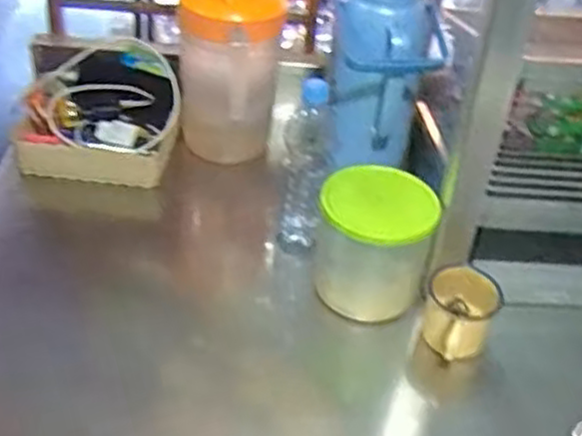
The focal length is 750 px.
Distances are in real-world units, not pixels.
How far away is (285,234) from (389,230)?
229 millimetres

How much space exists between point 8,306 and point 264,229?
16.35 inches

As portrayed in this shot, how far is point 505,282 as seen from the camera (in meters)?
0.980

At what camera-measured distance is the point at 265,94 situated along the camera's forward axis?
1.114 m

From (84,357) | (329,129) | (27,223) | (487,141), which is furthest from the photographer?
(84,357)

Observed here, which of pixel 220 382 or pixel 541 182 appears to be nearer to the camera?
pixel 541 182

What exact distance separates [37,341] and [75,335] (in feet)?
0.207

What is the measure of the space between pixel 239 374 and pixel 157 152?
441mm

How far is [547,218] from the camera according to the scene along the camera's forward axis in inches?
37.53

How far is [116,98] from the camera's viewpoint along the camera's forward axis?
1.160 metres

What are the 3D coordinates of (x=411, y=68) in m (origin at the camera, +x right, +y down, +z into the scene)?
(0.151, -0.187, 0.927)

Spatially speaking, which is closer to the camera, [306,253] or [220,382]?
[306,253]

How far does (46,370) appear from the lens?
49.71 inches

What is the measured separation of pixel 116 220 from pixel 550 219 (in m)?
0.652

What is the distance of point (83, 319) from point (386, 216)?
21.95 inches

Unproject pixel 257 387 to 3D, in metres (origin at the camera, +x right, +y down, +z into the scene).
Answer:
(-0.059, 0.293, 1.333)

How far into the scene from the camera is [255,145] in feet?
3.878

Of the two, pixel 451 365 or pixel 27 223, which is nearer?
pixel 451 365

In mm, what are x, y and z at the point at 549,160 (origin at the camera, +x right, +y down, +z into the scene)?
(357, -80, 1030)

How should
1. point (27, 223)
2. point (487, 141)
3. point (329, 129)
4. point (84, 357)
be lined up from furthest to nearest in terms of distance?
point (84, 357)
point (27, 223)
point (329, 129)
point (487, 141)

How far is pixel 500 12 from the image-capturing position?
76.8cm

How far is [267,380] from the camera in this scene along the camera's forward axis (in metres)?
1.339

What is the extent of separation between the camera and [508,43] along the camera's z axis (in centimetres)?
80.1
